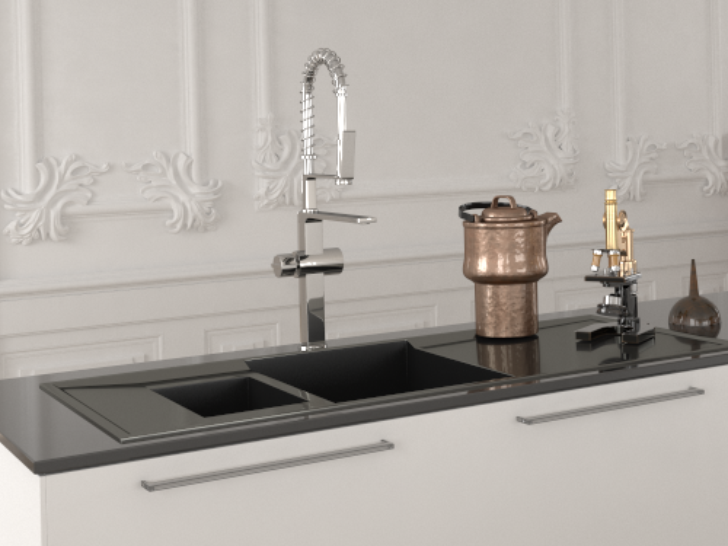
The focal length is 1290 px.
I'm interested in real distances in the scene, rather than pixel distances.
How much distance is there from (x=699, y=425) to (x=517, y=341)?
42cm

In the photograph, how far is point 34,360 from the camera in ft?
15.5

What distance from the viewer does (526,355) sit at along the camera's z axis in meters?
2.41

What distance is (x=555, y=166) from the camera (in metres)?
5.58

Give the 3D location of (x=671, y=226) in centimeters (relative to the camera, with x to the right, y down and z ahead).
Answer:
(144, -21, 593)

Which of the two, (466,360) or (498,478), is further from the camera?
(466,360)

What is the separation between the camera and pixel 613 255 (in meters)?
2.46

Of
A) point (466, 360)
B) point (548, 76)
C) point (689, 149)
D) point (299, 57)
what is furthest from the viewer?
point (689, 149)

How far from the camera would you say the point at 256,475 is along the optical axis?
1920 mm

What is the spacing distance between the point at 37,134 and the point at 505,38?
6.57ft

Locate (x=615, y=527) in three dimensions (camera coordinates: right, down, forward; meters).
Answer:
(0.43, 0.43, 2.22)

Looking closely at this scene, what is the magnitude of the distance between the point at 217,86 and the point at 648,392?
3016 mm

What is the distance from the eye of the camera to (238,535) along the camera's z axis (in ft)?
6.29

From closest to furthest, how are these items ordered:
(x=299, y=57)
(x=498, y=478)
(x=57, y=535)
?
(x=57, y=535), (x=498, y=478), (x=299, y=57)

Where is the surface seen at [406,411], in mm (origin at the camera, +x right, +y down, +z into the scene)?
(68, 210, 2021)

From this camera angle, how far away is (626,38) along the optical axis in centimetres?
575

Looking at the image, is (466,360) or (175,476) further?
(466,360)

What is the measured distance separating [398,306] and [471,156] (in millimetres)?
707

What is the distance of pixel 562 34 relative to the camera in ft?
18.3

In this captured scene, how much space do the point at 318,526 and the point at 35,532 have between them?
0.40 metres

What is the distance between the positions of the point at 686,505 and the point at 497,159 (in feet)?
10.9

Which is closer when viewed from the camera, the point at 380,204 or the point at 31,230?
the point at 31,230

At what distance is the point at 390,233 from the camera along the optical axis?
5297 millimetres
